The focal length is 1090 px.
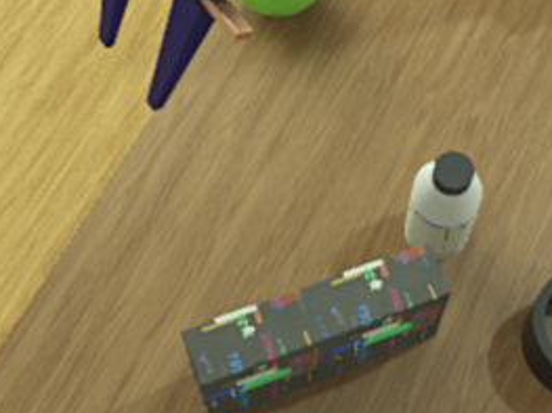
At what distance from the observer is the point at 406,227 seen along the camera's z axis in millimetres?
858

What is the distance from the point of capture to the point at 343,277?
2.455ft

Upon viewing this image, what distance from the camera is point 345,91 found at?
92.4 centimetres

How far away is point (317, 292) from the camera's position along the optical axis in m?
0.744

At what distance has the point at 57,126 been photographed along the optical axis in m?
1.879

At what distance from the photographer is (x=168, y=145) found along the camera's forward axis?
35.60 inches

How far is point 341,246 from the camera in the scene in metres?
0.864
